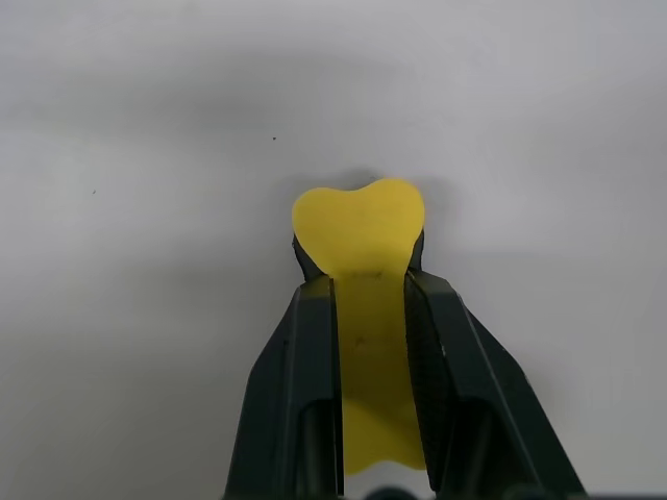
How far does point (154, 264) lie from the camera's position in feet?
0.40

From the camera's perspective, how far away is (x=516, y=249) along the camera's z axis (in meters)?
0.12

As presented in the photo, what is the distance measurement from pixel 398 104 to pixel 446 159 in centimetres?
2.3

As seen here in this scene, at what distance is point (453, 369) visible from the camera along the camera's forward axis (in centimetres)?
6.4

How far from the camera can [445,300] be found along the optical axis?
75 mm

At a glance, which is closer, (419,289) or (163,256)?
(419,289)

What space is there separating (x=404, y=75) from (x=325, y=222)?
0.07m

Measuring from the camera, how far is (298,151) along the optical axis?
0.12 m

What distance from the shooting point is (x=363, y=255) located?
0.09 metres

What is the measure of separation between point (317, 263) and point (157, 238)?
0.06 meters

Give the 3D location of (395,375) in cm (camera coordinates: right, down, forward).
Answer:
(1.5, 2.8, 9.0)

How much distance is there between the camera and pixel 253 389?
0.07 meters

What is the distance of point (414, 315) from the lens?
8.3 centimetres

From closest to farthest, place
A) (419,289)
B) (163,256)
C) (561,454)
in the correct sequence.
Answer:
(561,454) → (419,289) → (163,256)

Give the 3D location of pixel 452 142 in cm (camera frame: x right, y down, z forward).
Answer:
(3.9, -3.3, 12.7)

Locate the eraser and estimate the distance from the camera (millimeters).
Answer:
(362, 234), 95 millimeters

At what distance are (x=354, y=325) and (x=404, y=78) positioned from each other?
0.272 ft

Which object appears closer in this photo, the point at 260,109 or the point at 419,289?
the point at 419,289
